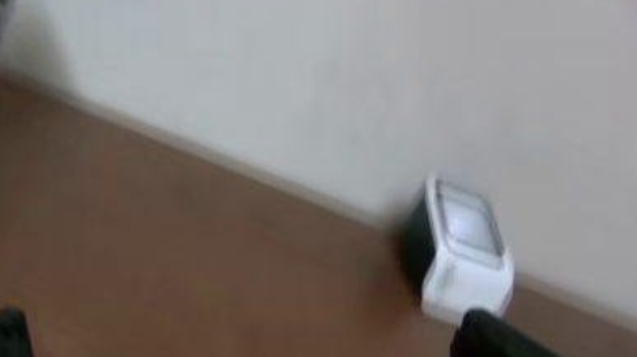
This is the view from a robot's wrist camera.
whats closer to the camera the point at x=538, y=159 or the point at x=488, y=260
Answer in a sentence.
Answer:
The point at x=488, y=260 is nearer.
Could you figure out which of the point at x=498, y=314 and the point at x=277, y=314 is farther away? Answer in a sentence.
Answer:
The point at x=498, y=314 is farther.
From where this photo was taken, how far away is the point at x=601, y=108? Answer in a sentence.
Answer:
The point at x=601, y=108 sits about 65 cm away.
